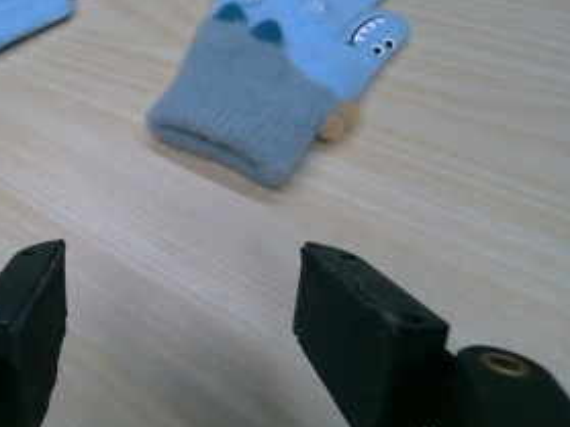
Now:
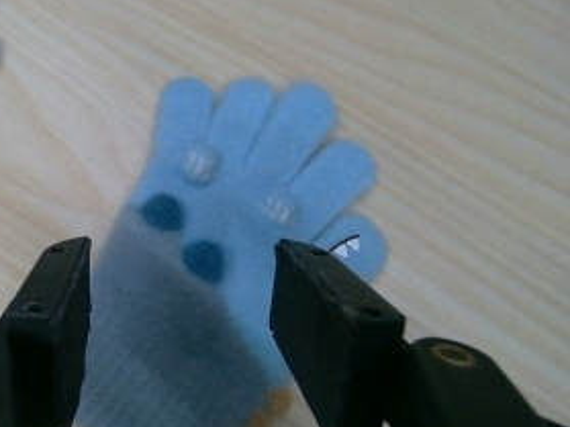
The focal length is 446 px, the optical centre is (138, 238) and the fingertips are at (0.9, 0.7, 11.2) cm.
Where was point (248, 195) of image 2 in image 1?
[290, 3]
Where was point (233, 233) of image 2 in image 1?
[285, 17]
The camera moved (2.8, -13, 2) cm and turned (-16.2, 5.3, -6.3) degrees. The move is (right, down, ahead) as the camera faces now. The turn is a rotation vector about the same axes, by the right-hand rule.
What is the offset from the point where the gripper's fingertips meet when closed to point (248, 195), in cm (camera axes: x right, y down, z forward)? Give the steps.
Same point in image 1: (290, 3)
Lens distortion: small
Without the rotation = (290, 3) rotated by (16.2, -5.3, 6.3) degrees = (309, -158)
Shift in y = -158 - 195 = -353 px
Pixels from centre = -158 - 238 = -396 px
Depth = (focal length · move down - pixels from centre · move ahead) / shift = (446 · (-13) - (-396) · 2) / (-353) = (-5798 - (-792)) / (-353) = -5006 / (-353) = 14.2 cm
Right of the camera = (x - centre x) · depth / focal length = (248 - 138) · 14.2 / 446 = 3.5 cm
Down from the camera = (y - centre y) · depth / focal length = (195 - 238) · 14.2 / 446 = -1.4 cm
From the fingertips = (right, down, depth) - fingertips = (3.5, -1.4, 14.2) - (0.9, 0.7, 11.2) = (2.6, -2.1, 3.0) cm
Would closing now pinch that exact spot? no
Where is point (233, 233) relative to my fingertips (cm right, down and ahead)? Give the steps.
Same point in image 1: (285, 17)
Lens distortion: small
Without the rotation = (285, 17) rotated by (16.2, -5.3, 6.3) degrees = (300, -140)
Shift in y = -140 - 233 = -373 px
Pixels from centre = -140 - 238 = -378 px
Depth = (focal length · move down - pixels from centre · move ahead) / shift = (446 · (-13) - (-378) · 2) / (-373) = (-5798 - (-756)) / (-373) = -5042 / (-373) = 13.5 cm
Right of the camera = (x - centre x) · depth / focal length = (233 - 138) · 13.5 / 446 = 2.9 cm
Down from the camera = (y - centre y) · depth / focal length = (233 - 238) · 13.5 / 446 = -0.2 cm
From the fingertips = (right, down, depth) - fingertips = (2.9, -0.2, 13.5) - (0.9, 0.7, 11.2) = (2.0, -0.9, 2.3) cm
Would closing now pinch that exact spot? no
